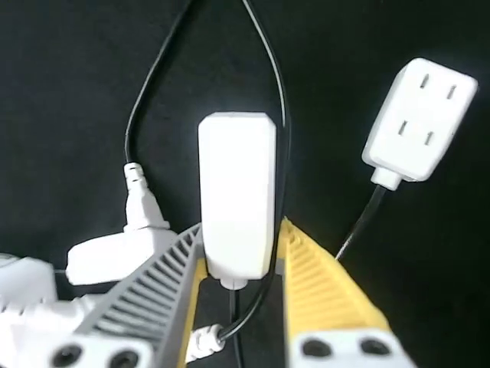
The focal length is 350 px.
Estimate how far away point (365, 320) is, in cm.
8.4
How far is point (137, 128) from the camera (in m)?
0.195
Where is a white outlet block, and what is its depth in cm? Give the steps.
Location: (417, 123)
Opposite edges: (384, 187), (444, 66)
Size in pixels = sqrt((444 - 384)^2 + (187 - 66)^2) = 135 px
Actual size: about 5.8 cm
Depth = focal length * actual size / size in pixels = 350 * 5.8 / 135 = 15.0 cm
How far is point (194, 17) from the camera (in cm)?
18.9
